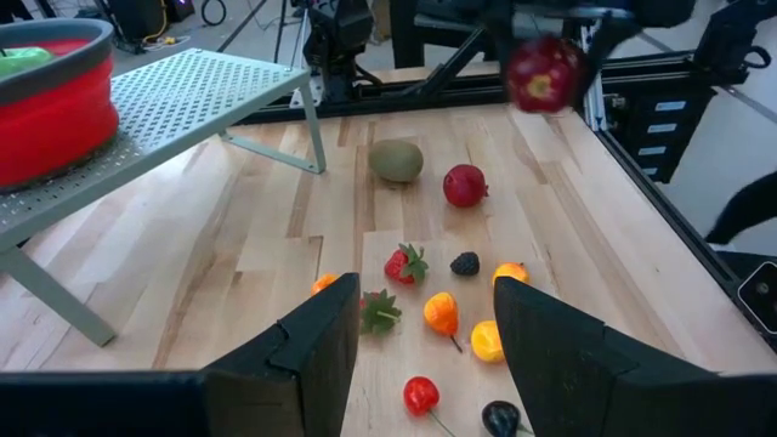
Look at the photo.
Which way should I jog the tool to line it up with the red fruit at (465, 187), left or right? Right.
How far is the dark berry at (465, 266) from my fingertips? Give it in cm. 26.2 centimeters.
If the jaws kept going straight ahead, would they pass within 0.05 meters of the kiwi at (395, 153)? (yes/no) Yes.
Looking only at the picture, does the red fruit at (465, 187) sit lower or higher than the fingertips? Higher.
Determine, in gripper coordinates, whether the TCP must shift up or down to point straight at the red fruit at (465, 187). Down.
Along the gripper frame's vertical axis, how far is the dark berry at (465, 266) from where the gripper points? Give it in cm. 10.7 centimeters down.
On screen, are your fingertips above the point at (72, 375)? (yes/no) Yes.
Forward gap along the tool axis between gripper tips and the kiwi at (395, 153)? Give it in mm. 372 millimeters.
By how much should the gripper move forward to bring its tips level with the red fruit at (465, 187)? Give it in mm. 315 millimeters.
